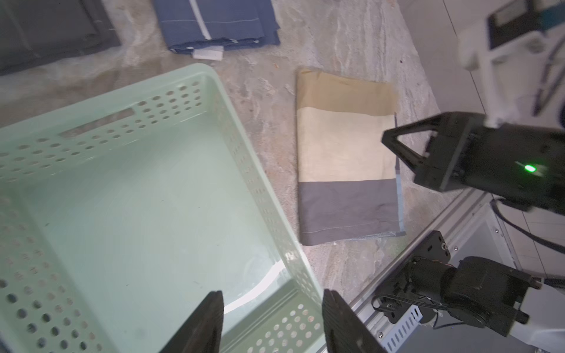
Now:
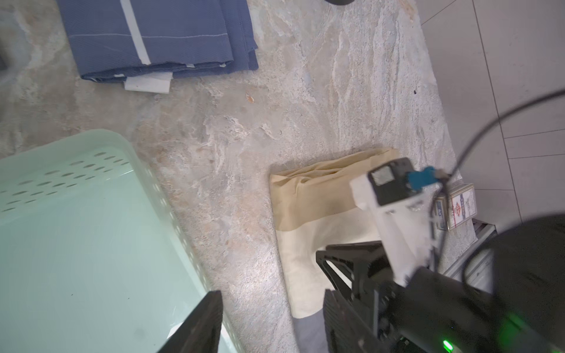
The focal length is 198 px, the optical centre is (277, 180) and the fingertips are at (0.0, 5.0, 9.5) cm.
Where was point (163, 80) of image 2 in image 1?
[217, 51]
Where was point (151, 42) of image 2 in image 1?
[209, 25]
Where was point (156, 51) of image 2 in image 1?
[214, 31]
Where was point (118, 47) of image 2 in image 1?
[190, 28]
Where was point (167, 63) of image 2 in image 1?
[221, 38]
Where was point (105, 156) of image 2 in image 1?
[196, 88]
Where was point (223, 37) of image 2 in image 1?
[256, 21]
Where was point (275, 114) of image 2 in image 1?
[294, 77]
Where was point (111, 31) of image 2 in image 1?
[185, 18]
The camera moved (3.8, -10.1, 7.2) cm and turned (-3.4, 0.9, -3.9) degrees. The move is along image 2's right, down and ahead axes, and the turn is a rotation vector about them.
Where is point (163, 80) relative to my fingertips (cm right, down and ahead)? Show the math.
Match in image 1: (217, 51)
Lens distortion: small
Corrected for the turn = (217, 51) rotated by (3.4, -0.9, 3.9) degrees = (221, 29)
Disparity in x = 221 − 163 = 58 px
Pixels from centre = 221 − 277 = -56 px
Depth = (focal length × move right − pixels from centre × move ahead) / disparity = (198 × 3.8 − (-56) × 7.2) / 58 = (752.4 − (-403.2)) / 58 = 1155.6 / 58 = 19.9 cm
Right of the camera ≈ -11.4 cm
Down from the camera ≈ -9.5 cm
From the fingertips = (right, down, depth) − fingertips = (-11.4, -9.5, 19.9) − (0.0, 5.0, 9.5) = (-11.4, -14.5, 10.4) cm
Is that point where the fingertips would close? no
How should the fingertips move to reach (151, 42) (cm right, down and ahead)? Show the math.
Match in image 1: (209, 25)
Lens distortion: small
Corrected for the turn = (209, 25) rotated by (3.4, -0.9, 3.9) degrees = (214, -1)
Disparity in x = 214 − 151 = 63 px
Pixels from centre = 214 − 277 = -63 px
Depth = (focal length × move right − pixels from centre × move ahead) / disparity = (198 × 3.8 − (-63) × 7.2) / 63 = (752.4 − (-453.6)) / 63 = 1206 / 63 = 19.1 cm
Right of the camera ≈ -12.2 cm
Down from the camera ≈ -12.5 cm
From the fingertips = (right, down, depth) − fingertips = (-12.2, -12.5, 19.1) − (0.0, 5.0, 9.5) = (-12.2, -17.5, 9.6) cm
Is that point where the fingertips would close? no
